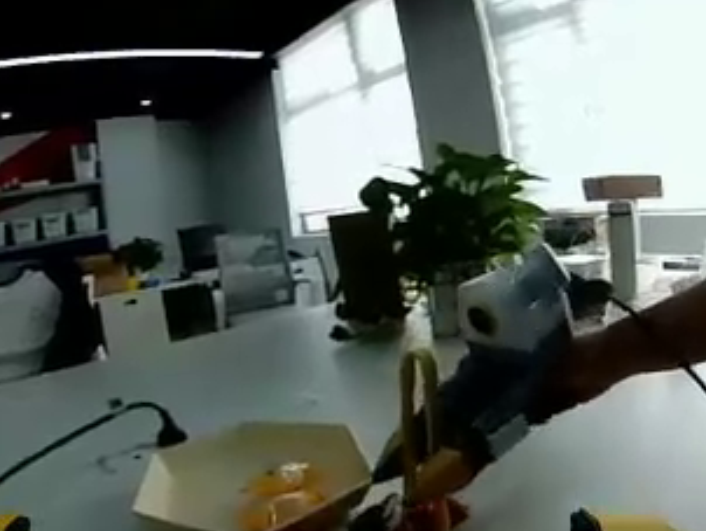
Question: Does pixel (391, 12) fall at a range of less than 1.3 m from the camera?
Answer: no

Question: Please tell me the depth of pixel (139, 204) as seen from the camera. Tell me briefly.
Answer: Estimated at 4.79 m.

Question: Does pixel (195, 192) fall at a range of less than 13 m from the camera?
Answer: yes

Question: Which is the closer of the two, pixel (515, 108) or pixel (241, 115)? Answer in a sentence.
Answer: Pixel (515, 108) is closer.

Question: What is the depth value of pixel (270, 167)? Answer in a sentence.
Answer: The camera is 4.54 m from pixel (270, 167).

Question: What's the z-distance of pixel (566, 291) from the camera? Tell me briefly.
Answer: Somewhere near 0.34 m.

